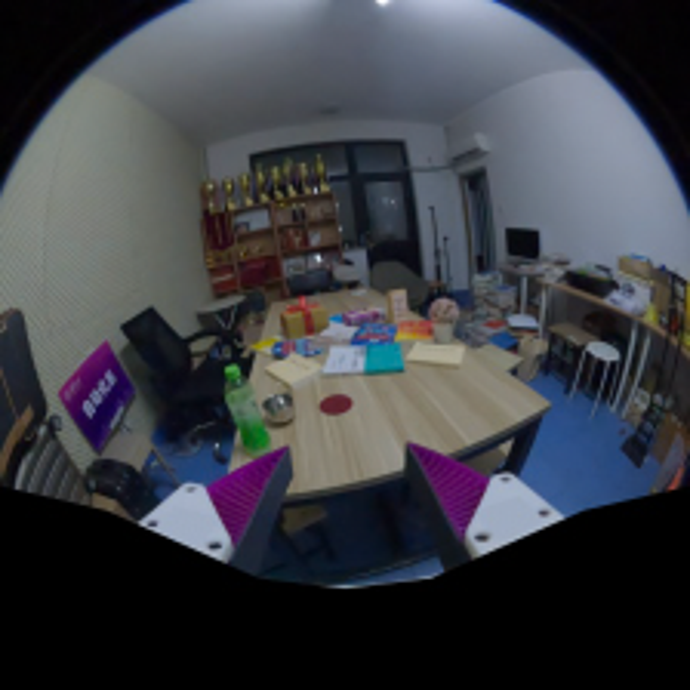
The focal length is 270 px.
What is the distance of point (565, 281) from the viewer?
1.593 m

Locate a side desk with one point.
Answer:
[596, 300]

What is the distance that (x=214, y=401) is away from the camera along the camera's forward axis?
140.4 centimetres

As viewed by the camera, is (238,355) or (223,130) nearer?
(238,355)

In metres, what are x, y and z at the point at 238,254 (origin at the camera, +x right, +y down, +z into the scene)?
(-1.385, -1.146, 3.127)

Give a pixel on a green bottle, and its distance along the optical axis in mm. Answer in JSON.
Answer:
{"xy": [244, 411], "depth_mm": 497}

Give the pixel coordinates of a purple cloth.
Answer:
(97, 395)

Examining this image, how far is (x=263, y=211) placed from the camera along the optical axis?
10.047 ft

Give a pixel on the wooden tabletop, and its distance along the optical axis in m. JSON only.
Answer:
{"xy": [371, 432], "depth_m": 0.583}

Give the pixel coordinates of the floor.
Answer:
(586, 448)

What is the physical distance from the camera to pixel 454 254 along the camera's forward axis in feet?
12.651

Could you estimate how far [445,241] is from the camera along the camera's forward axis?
3.561 m

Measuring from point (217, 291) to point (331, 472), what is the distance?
10.927 feet

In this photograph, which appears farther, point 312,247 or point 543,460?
point 312,247

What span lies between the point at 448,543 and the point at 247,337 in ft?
9.439

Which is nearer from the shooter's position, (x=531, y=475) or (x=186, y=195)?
(x=531, y=475)

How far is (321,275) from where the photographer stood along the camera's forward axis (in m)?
3.145

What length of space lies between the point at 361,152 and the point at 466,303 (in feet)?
8.815

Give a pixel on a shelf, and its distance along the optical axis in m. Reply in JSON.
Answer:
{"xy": [272, 223], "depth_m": 3.106}

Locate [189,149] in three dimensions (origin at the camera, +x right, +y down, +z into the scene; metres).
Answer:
(-1.926, -2.378, 2.159)

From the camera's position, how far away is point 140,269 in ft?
5.145

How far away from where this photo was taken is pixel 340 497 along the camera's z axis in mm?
465

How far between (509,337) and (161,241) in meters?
3.186
